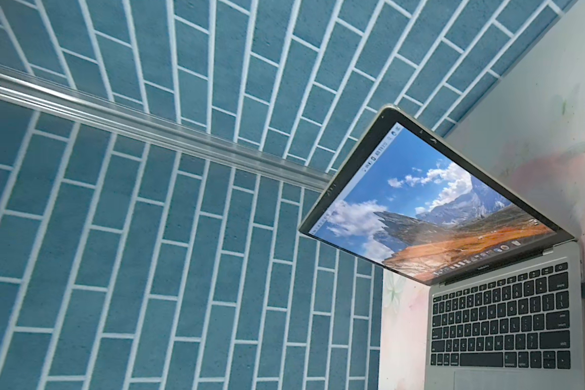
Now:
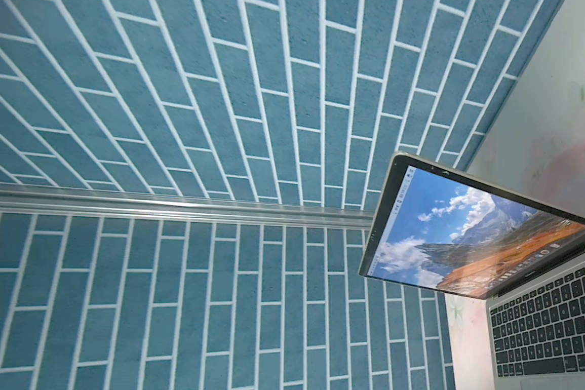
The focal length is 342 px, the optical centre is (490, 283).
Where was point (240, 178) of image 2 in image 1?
[163, 89]
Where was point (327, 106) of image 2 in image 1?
[293, 41]
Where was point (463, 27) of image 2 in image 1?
[460, 9]
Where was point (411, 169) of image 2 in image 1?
[397, 127]
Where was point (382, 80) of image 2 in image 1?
[362, 33]
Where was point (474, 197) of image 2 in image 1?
[454, 174]
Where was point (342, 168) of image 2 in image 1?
[294, 114]
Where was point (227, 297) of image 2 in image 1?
[118, 224]
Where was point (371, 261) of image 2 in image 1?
[319, 218]
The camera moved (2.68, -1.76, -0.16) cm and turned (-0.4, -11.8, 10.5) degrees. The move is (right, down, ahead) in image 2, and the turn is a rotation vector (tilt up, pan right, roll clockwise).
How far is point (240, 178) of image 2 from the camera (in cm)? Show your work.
In image 1: (163, 89)
Lens distortion: small, but non-square pixels can throw off triangulation
Estimated depth ~ 64.4 cm
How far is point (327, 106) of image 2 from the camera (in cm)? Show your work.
In image 1: (293, 41)
Lens distortion: small, but non-square pixels can throw off triangulation
Estimated depth ~ 52.6 cm
